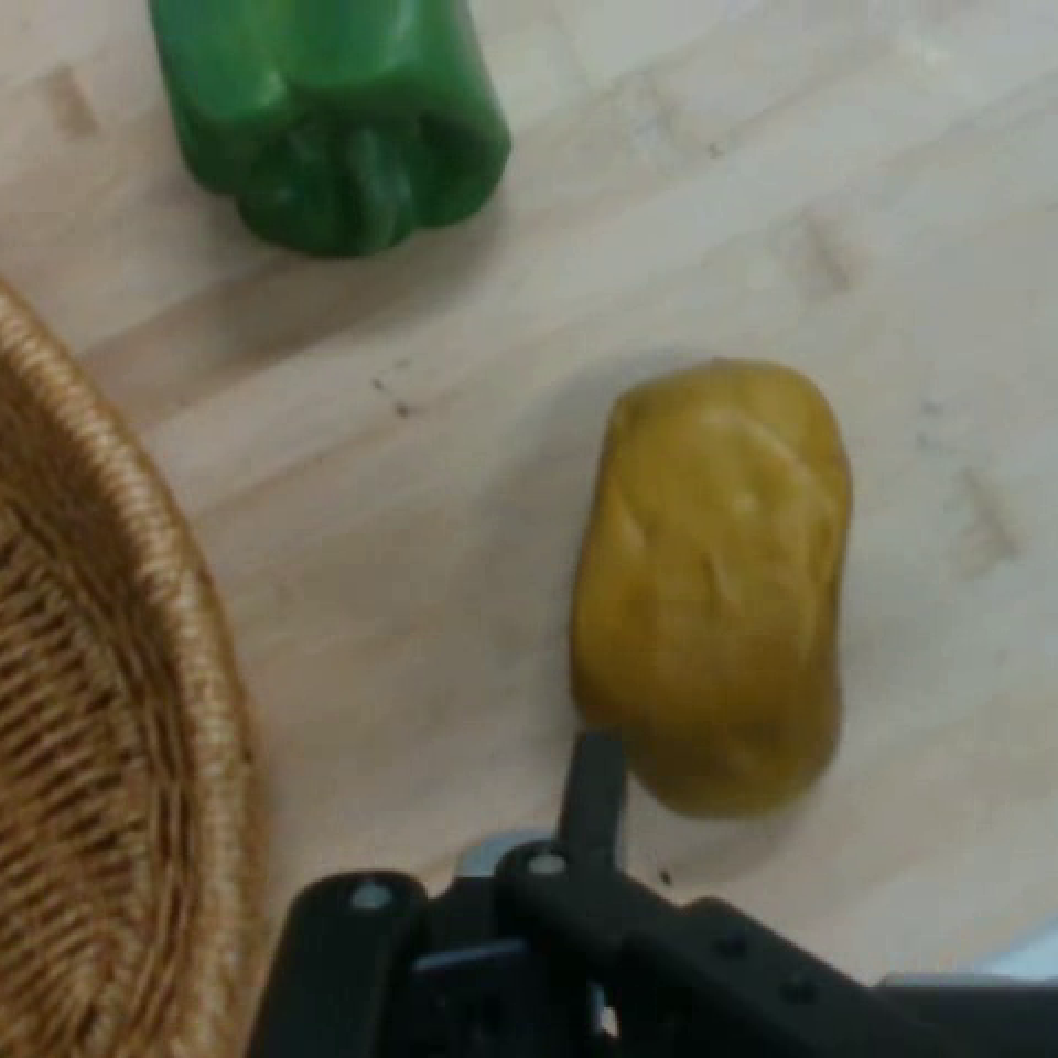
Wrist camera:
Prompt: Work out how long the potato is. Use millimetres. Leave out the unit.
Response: 92

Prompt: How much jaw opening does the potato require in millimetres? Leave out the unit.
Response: 51

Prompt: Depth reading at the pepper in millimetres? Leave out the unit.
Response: 261

